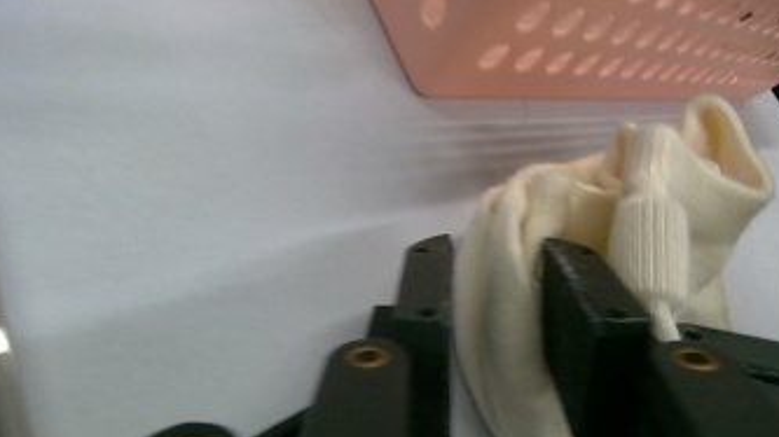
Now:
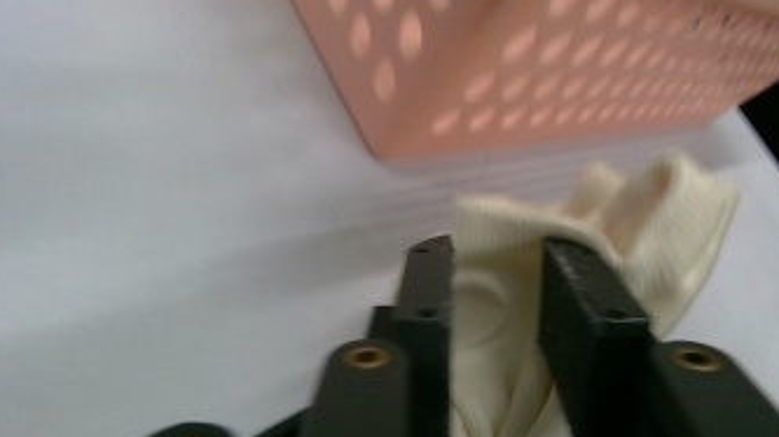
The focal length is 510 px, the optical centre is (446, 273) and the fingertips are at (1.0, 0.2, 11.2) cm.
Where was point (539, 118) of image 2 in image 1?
[581, 66]
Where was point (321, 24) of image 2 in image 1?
out of view
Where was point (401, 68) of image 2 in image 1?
out of view
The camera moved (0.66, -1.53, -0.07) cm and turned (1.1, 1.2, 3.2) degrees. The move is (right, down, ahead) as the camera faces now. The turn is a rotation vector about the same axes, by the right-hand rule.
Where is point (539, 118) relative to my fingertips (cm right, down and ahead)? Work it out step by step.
In image 1: (581, 66)
Lens distortion: small
Corrected for the turn = (581, 66) rotated by (-1.1, -1.2, -3.2) degrees = (557, 72)
Disparity in y = 72 − 118 = -46 px
Pixels from centre = 72 − 273 = -201 px
Depth = (focal length × move down − pixels from centre × move ahead) ÷ disparity = (510 × (-1.53) − (-201) × (-0.07)) ÷ (-46) = (-780.3 − 14.07) ÷ (-46) = -794.37 ÷ (-46) = 17.3 cm
Right of the camera = (x − centre x) × depth ÷ focal length = (539 − 446) × 17.3 ÷ 510 = 3.2 cm
Down from the camera = (y − centre y) × depth ÷ focal length = (118 − 273) × 17.3 ÷ 510 = -5.3 cm
Offset = (right, down, depth) − fingertips = (3.2, -5.3, 17.3) − (1.0, 0.2, 11.2) = (2.2, -5.5, 6.1) cm
Would closing now pinch that exact spot? no
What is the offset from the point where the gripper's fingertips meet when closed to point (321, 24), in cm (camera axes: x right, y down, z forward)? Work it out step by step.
In image 1: out of view, so can't triangulate
Depth by eye ≈ 15.1 cm
Right of the camera = (x − centre x) × depth ÷ focal length = (321 − 446) × 15.1 ÷ 510 = -3.7 cm
Down from the camera = (y − centre y) × depth ÷ focal length = (24 − 273) × 15.1 ÷ 510 = -7.4 cm
Offset = (right, down, depth) − fingertips = (-3.7, -7.4, 15.1) − (1.0, 0.2, 11.2) = (-4.7, -7.6, 3.9) cm
Would closing now pinch that exact spot? no
